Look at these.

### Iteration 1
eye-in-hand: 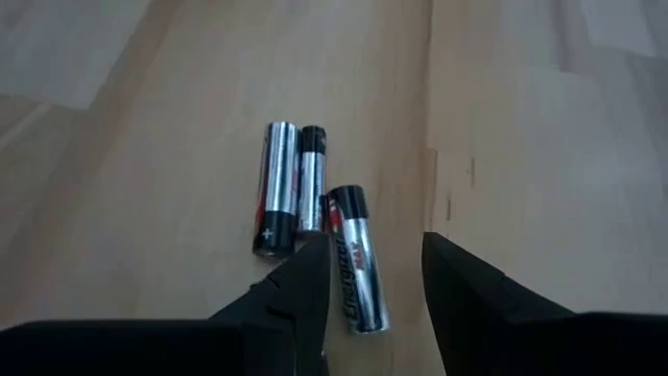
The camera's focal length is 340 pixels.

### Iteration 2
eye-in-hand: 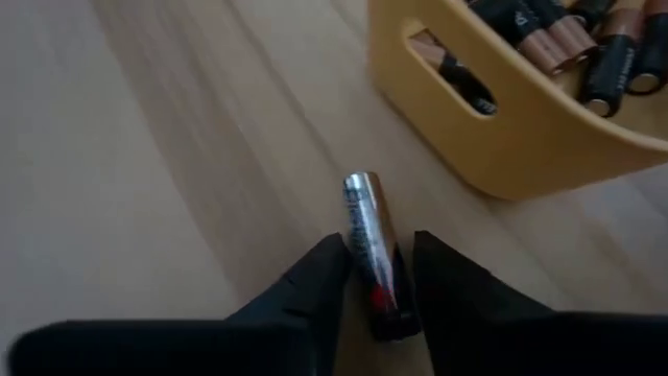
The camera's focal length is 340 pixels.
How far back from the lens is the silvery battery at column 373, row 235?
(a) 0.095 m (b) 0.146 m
a
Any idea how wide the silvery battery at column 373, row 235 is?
0.013 m
